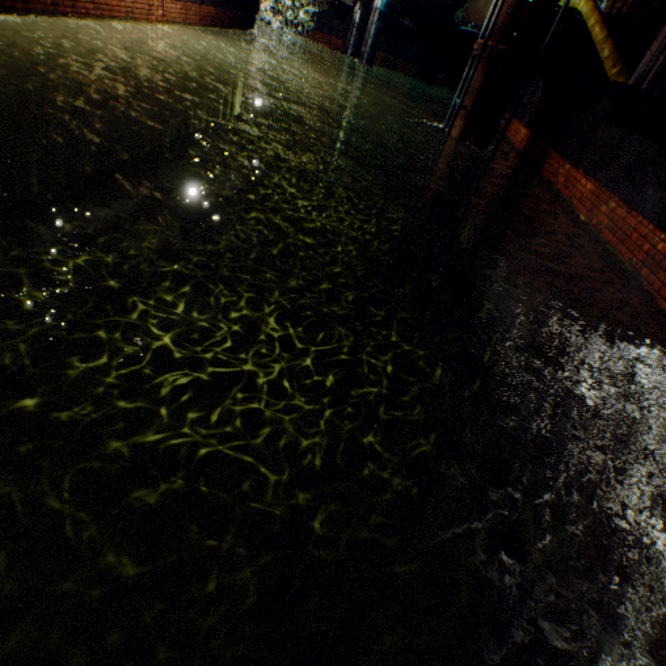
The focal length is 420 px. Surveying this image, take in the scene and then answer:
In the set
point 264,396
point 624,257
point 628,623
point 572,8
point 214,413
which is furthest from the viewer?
point 572,8

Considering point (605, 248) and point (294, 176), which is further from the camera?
point (294, 176)

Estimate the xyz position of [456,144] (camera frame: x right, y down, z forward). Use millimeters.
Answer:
(2712, -4115, 9509)

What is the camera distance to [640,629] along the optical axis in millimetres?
3394

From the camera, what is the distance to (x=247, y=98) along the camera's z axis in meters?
23.2

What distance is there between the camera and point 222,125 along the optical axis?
16939mm

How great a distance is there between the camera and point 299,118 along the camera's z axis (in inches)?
915

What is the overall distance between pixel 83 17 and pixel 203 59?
6241 mm

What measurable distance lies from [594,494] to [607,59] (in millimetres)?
13037

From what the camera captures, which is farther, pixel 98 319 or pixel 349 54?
pixel 349 54

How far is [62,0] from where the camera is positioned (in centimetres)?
799

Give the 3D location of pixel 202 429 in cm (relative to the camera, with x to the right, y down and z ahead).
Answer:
(-209, 155, 658)

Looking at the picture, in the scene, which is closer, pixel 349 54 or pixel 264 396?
pixel 264 396

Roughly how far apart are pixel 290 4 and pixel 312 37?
132 inches

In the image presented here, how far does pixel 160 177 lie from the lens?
12255 mm

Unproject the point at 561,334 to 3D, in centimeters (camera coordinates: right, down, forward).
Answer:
(324, 5, 605)

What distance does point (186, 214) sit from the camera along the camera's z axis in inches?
460

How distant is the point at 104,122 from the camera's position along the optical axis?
33.3 feet

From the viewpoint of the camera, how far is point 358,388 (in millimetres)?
7987

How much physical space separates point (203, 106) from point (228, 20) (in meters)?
3.03

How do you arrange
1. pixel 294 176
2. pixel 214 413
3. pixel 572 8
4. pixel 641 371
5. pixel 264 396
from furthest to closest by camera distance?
pixel 294 176 → pixel 572 8 → pixel 264 396 → pixel 214 413 → pixel 641 371

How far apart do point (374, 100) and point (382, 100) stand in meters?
0.41

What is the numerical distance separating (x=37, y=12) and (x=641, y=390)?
35.7ft
